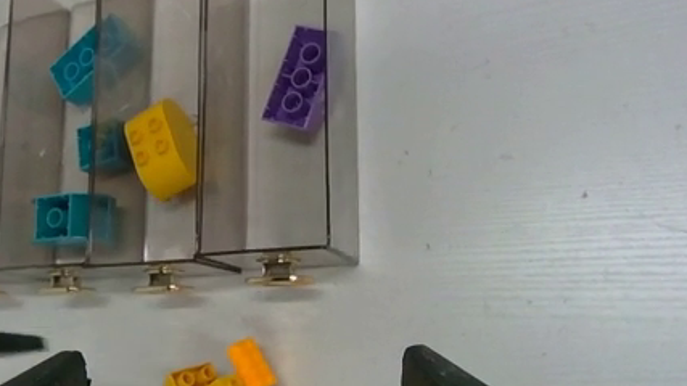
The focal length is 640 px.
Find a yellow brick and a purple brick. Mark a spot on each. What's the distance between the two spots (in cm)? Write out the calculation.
Yellow brick: at (160, 134), depth ≈ 40.8 cm
Purple brick: at (296, 105), depth ≈ 40.2 cm
Gap across the image ≈ 8.9 cm
Depth gap = 40.8 − 40.2 = 0.6 cm
Straight-line distance = √(gap across the image² + depth gap²) = √(8.9² + 0.6²) = 8.9 cm
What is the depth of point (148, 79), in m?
0.464
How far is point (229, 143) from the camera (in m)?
0.419
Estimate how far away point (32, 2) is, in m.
0.468
